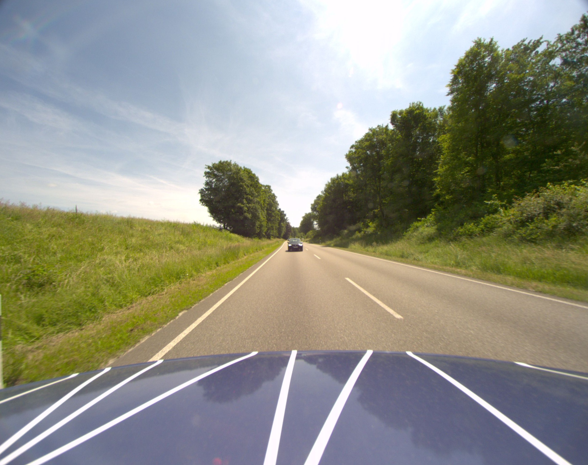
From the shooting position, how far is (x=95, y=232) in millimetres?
12130

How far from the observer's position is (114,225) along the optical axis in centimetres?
1460

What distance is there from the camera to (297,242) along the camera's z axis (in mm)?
27910

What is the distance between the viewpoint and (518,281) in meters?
7.81

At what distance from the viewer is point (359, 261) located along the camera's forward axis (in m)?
14.6

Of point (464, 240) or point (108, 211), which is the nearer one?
point (464, 240)

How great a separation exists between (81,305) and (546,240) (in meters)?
17.0

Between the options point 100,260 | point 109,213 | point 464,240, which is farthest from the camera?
point 109,213

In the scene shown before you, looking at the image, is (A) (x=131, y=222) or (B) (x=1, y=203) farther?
(A) (x=131, y=222)

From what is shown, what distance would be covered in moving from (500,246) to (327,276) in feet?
30.8

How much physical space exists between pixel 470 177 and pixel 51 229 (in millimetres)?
37271

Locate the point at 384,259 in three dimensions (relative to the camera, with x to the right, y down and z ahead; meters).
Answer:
(6.10, 1.84, 14.90)

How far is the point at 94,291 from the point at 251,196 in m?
39.7

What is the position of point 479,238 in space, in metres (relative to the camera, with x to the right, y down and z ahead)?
(12.05, 0.40, 14.44)

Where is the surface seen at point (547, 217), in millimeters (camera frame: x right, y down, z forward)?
(12945, -737, 11355)

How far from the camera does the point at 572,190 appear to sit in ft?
39.6

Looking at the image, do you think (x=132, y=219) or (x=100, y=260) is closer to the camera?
(x=100, y=260)

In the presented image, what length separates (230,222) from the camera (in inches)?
1665

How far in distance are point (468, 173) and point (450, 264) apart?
78.8 feet

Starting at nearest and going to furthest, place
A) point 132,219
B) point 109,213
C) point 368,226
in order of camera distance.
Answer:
point 109,213 → point 132,219 → point 368,226

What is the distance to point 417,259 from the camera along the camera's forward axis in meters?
14.2

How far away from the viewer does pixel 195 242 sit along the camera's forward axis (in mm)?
19839

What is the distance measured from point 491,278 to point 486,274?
154cm
